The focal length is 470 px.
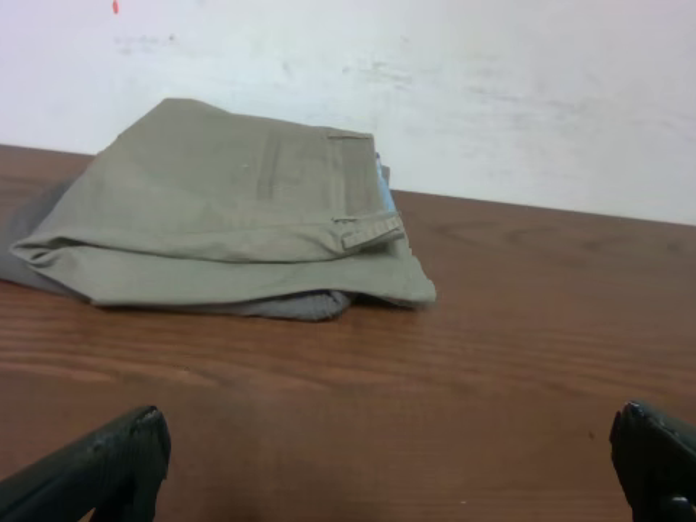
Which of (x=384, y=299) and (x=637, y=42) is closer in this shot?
(x=384, y=299)

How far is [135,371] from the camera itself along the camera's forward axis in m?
0.316

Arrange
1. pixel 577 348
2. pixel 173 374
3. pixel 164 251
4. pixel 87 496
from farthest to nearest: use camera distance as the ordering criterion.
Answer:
pixel 577 348, pixel 164 251, pixel 173 374, pixel 87 496

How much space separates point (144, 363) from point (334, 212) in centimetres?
18.6

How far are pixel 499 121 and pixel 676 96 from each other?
233 mm

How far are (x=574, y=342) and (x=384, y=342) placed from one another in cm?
17.3

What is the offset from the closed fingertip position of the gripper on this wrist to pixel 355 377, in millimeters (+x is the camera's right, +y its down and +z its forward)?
(-2, 48, 238)

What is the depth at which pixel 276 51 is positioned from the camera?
0.518 meters

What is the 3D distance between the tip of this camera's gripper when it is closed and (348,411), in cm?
22.3

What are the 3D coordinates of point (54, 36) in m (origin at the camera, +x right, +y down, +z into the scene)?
(-0.296, -0.227, 0.504)

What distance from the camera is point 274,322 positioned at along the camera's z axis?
37.2 centimetres

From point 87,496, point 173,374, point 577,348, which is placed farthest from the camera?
point 577,348

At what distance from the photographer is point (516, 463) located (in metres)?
0.287

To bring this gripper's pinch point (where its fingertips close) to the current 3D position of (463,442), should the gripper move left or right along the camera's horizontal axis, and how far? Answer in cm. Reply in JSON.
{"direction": "right", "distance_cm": 6.6}

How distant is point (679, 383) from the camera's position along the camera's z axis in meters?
0.369

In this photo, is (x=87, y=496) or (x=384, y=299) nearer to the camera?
(x=87, y=496)

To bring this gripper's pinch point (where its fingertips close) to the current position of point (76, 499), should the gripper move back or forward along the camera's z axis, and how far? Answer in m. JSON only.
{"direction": "back", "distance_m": 0.024}

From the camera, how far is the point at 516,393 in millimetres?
338

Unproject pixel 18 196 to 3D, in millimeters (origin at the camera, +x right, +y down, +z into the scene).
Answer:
(-315, -62, 479)

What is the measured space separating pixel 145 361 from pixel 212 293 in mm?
62

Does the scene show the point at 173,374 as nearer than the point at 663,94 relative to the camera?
Yes

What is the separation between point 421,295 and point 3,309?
0.301 m

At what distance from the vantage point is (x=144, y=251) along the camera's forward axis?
35.5cm

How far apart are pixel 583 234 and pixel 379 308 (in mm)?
347

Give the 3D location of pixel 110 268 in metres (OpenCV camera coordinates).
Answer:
(-0.165, 0.006, 0.346)

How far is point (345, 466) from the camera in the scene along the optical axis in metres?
0.275

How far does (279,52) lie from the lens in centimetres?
51.8
